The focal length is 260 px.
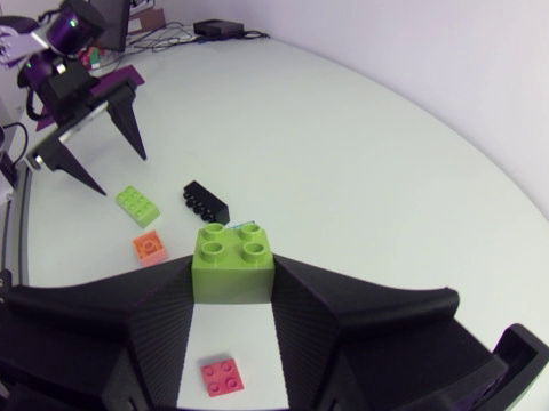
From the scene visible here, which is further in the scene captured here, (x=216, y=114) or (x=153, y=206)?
(x=216, y=114)

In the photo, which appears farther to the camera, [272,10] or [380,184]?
[272,10]

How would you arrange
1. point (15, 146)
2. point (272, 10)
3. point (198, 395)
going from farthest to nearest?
point (272, 10) → point (15, 146) → point (198, 395)

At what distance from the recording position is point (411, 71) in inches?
21.37

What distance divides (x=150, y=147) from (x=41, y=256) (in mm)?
261

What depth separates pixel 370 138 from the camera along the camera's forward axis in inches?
17.75

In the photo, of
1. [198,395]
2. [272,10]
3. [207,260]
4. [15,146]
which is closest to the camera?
[207,260]

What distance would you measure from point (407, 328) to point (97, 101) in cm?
32.7

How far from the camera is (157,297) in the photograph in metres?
0.06

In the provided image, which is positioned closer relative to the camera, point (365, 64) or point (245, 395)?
point (245, 395)

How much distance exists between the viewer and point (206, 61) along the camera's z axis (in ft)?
2.27

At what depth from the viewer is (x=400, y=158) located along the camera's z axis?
0.42 metres

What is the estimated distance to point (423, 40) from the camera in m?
0.46

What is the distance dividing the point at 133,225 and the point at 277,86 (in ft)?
1.49

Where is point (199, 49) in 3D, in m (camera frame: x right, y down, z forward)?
(-0.253, -0.561, 0.786)

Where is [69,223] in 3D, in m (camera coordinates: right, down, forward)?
(-0.298, 0.031, 0.295)

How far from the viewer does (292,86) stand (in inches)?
22.63

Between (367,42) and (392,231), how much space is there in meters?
0.56

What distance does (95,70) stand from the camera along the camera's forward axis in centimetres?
72.6

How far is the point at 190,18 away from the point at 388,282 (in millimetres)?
1744

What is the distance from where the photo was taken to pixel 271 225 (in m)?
0.32

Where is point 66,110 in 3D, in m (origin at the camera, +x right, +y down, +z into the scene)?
(-0.218, -0.101, 0.198)

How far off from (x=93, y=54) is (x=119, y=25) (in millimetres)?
235
